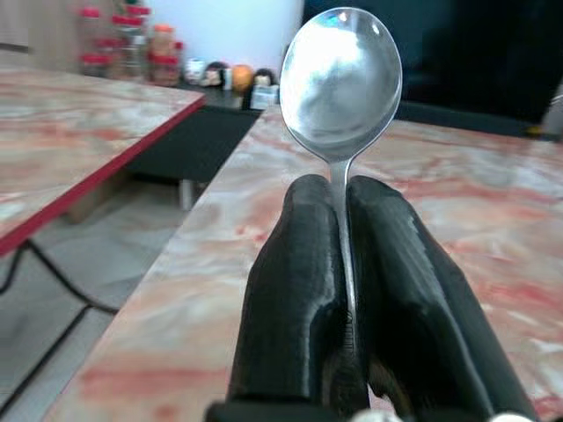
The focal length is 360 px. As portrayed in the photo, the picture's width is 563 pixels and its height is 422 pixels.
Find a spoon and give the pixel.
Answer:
(341, 78)

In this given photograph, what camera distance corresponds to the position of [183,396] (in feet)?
0.667

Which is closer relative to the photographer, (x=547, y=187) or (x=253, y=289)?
(x=253, y=289)

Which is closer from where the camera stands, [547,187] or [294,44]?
[294,44]

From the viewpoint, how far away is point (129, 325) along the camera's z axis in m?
0.245

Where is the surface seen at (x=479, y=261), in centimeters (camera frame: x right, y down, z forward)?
(20.1, 5.6, 36.0)

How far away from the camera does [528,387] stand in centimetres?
23.1

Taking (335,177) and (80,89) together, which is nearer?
(335,177)

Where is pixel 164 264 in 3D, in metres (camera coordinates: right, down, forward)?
(-0.099, 0.049, 0.304)

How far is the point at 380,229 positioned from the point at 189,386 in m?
0.189

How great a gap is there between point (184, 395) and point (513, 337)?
0.790ft

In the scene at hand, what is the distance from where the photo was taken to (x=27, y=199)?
378 mm

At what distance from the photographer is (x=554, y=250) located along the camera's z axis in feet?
1.308

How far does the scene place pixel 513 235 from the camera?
419 mm

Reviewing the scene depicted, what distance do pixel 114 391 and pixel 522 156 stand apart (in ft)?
2.757

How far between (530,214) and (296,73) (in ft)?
1.585

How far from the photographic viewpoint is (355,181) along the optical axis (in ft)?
0.307

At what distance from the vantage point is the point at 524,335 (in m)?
0.273
